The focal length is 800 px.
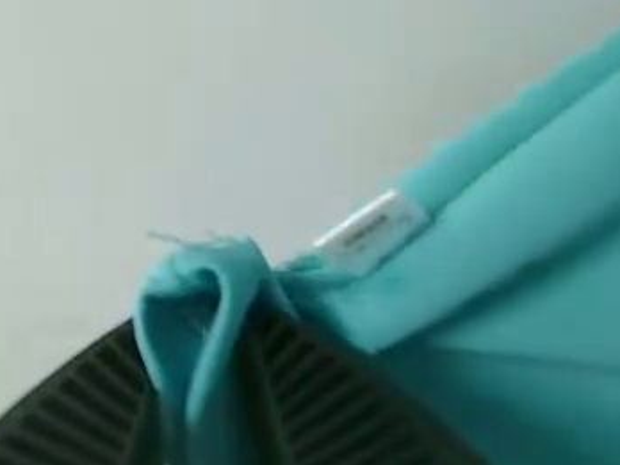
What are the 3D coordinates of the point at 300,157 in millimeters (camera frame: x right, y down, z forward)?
(-7, -56, 595)

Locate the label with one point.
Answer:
[369,228]

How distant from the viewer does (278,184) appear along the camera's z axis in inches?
23.76

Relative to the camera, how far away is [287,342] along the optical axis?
0.390ft

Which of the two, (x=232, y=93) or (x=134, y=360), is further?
(x=232, y=93)

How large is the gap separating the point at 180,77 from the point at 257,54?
0.056 meters

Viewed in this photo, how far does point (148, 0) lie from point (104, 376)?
0.446 meters

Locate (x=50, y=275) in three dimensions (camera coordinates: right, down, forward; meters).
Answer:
(-0.198, 0.033, 0.607)

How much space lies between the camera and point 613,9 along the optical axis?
0.577m

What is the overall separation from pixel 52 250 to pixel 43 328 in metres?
0.072

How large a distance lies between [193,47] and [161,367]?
449mm

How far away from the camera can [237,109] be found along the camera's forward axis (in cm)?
56.6

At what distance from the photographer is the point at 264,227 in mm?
619

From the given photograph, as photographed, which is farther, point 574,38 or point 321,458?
point 574,38

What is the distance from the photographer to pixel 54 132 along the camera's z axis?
551 millimetres

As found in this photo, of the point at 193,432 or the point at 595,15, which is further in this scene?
the point at 595,15

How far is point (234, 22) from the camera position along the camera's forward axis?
1.745 ft

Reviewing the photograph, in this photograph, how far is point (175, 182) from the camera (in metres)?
0.586
